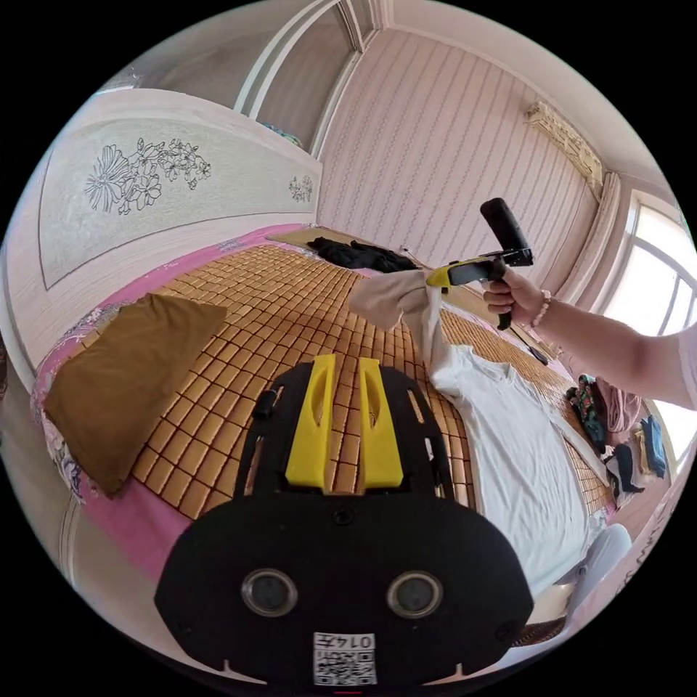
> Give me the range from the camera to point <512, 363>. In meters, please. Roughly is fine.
0.83 meters.
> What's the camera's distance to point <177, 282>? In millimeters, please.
485 millimeters.
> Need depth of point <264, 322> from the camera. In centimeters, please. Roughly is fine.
48 centimeters.
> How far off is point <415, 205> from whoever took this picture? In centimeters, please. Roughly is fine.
177 centimeters.
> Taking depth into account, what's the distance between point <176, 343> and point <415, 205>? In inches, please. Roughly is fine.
94 inches.
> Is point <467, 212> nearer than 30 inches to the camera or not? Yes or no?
No.
